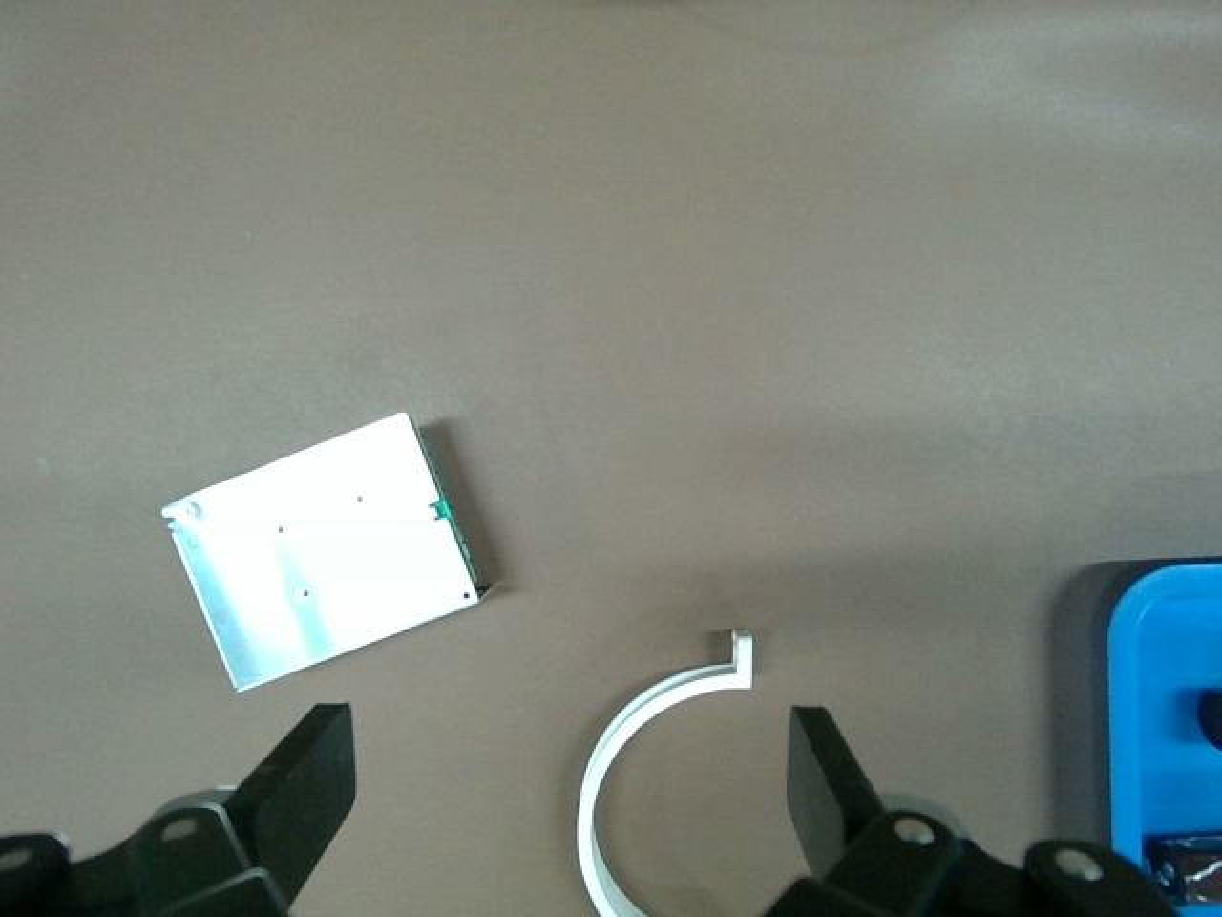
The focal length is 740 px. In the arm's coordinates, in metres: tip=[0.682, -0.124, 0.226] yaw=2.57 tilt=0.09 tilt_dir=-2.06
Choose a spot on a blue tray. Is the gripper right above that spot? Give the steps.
Blue tray: at (1165, 736)
Spot straight below the gripper: (602, 584)
Error right in the image ~ 0.298 m
Error up in the image ~ -0.088 m
Image right, in the arm's axes = (cos(yaw), sin(yaw)) = (cos(2.57), sin(2.57)) = (-0.841, 0.541)
Image up, in the arm's axes = (-sin(yaw), cos(yaw)) = (-0.541, -0.841)
Move = error right * image right + error up * image up = 0.298 * (-0.841, 0.541) + (-0.088) * (-0.541, -0.841) = (-0.203, 0.235) m
Target = tip + move = (0.682, -0.124) + (-0.203, 0.235) = (0.479, 0.111) m
Length of the move = sqrt((-0.203)**2 + 0.235**2) = 0.311 m
Lined up (within 0.02 m)? 0.311 >= 0.02, so no
